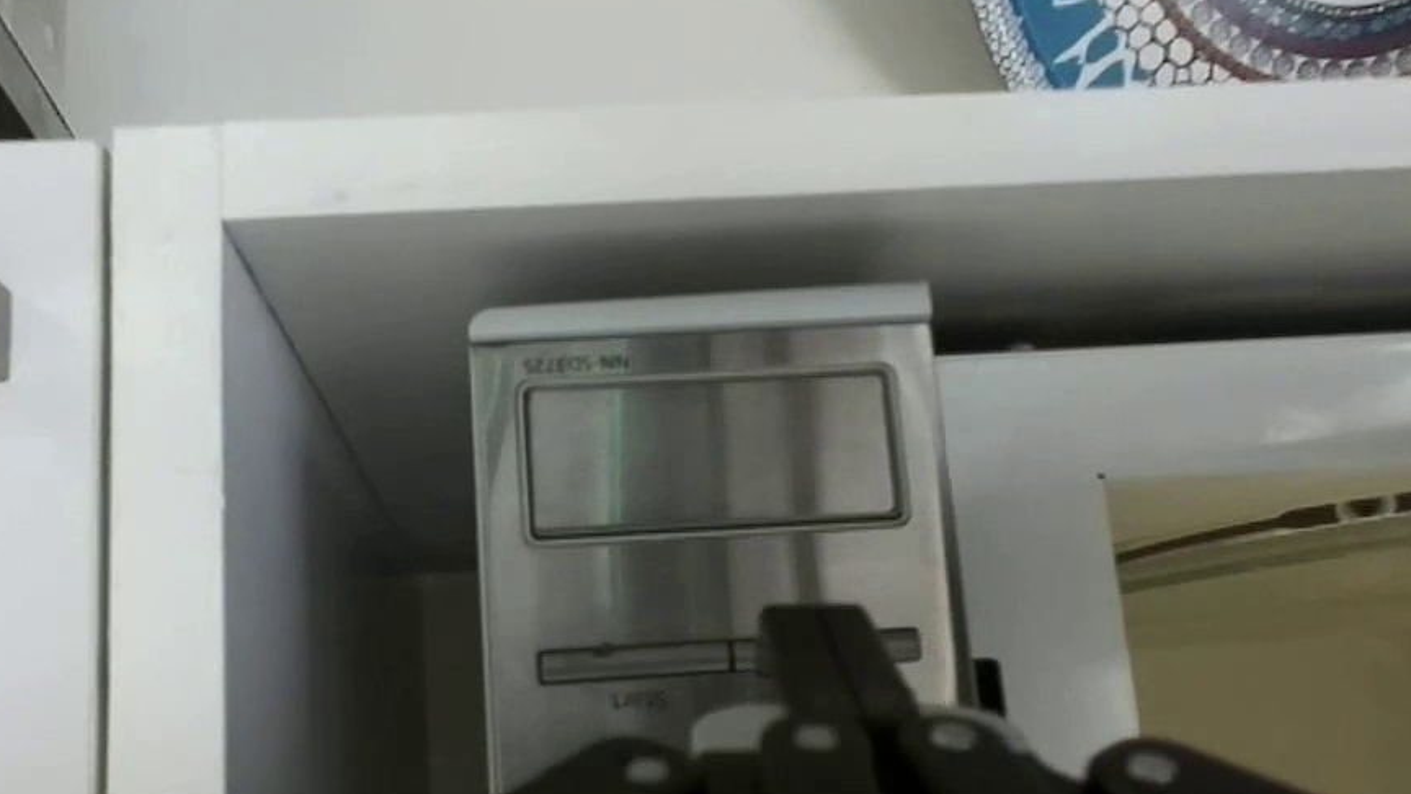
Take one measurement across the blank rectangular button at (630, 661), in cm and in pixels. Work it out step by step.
True size ≈ 3.3 cm
Endpoints: (539, 667), (730, 656)
Apparent size = √((730 − 539)² + (667 − 656)²) = 191 px
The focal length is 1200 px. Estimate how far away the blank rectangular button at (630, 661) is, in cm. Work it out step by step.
Distance = focal length × true size / apparent size = 1200 × 3.3 / 191 = 20.7 cm
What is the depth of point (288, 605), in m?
0.25
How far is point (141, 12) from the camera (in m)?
0.61
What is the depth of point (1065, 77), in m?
0.61
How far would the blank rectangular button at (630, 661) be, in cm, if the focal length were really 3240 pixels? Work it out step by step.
Distance = focal length × true size / apparent size = 3240 × 3.3 / 191 = 56.0 cm
